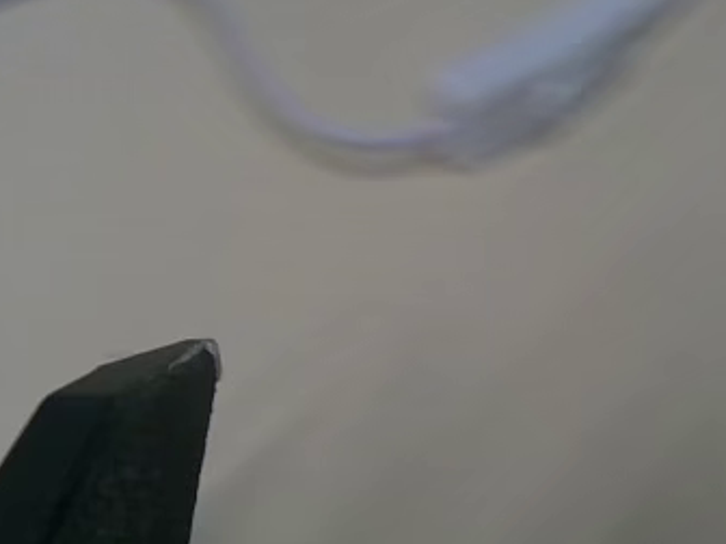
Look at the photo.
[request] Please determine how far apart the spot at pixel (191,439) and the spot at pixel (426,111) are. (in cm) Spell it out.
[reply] fourteen centimetres
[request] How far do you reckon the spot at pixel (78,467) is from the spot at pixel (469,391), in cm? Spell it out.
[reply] ten centimetres
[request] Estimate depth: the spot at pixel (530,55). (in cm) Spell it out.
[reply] twenty-one centimetres
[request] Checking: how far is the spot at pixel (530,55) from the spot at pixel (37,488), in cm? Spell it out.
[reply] seventeen centimetres
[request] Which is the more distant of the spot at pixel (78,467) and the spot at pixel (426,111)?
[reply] the spot at pixel (426,111)
